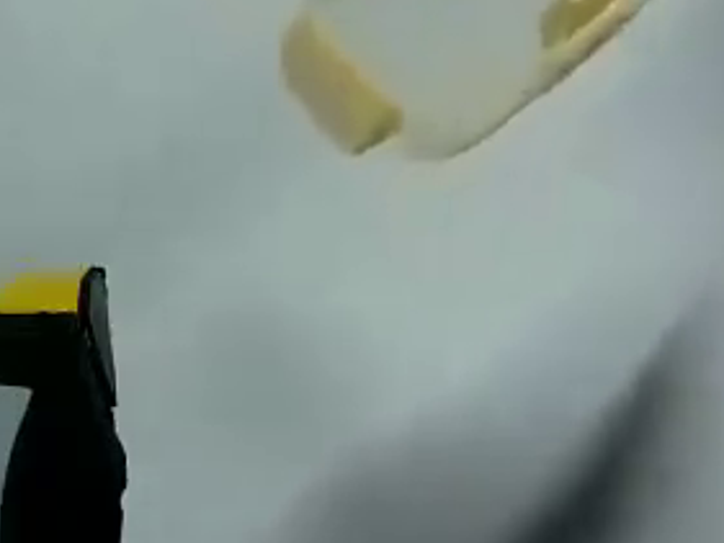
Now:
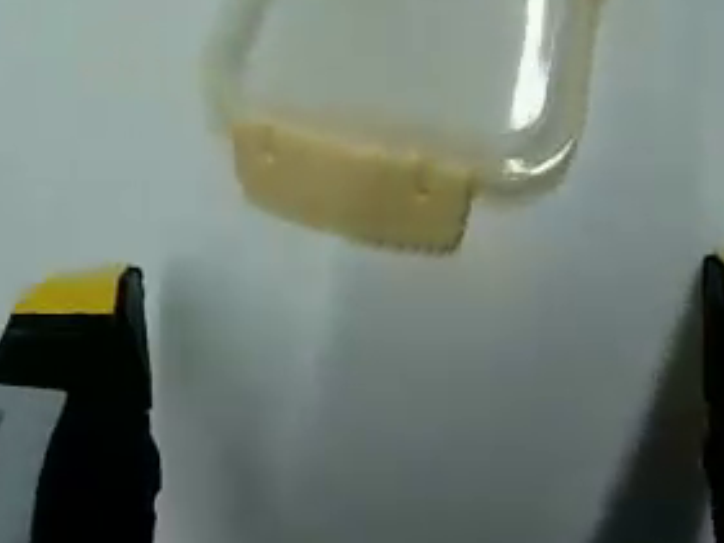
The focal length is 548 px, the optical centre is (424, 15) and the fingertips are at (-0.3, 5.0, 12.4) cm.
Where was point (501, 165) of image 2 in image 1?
[423, 124]
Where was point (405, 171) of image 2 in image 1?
[356, 84]
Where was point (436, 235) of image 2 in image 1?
[353, 136]
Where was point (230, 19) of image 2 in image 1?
out of view
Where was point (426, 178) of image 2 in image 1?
[365, 94]
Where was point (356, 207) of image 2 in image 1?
[322, 95]
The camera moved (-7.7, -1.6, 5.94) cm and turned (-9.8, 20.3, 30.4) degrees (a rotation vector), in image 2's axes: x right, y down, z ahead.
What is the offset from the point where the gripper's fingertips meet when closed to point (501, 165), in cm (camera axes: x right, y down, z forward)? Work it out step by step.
In image 1: (423, 124)
Lens distortion: small
With the camera's turn undone = (423, 124) rotated by (9.8, -20.3, -30.4) degrees = (265, 72)
Parallax in x = 265 - 501 = -236 px
Pixels from centre = 265 - 424 = -159 px
Depth = (focal length * move right - pixels from centre * move ahead) / parallax = (548 * (-7.7) - (-159) * 5.94) / (-236) = (-4219.6 - (-944.46)) / (-236) = -3275.14 / (-236) = 13.9 cm
Right of the camera: about 2.0 cm
Down from the camera: about 4.0 cm
From the fingertips = (right, down, depth) - fingertips = (2.0, 4.0, 13.9) - (-0.3, 5.0, 12.4) = (2.3, -1.0, 1.5) cm
Would the fingertips close on that exact spot? maybe
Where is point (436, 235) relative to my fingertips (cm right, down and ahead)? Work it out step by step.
In image 1: (353, 136)
Lens distortion: small
With the camera's turn undone = (353, 136) rotated by (9.8, -20.3, -30.4) degrees = (206, 124)
Parallax in x = 206 - 436 = -230 px
Pixels from centre = 206 - 424 = -218 px
Depth = (focal length * move right - pixels from centre * move ahead) / parallax = (548 * (-7.7) - (-218) * 5.94) / (-230) = (-4219.6 - (-1294.92)) / (-230) = -2924.68 / (-230) = 12.7 cm
Right of the camera: about 0.3 cm
Down from the camera: about 5.4 cm
From the fingertips = (right, down, depth) - fingertips = (0.3, 5.4, 12.7) - (-0.3, 5.0, 12.4) = (0.6, 0.4, 0.3) cm
Would the fingertips close on that exact spot? yes
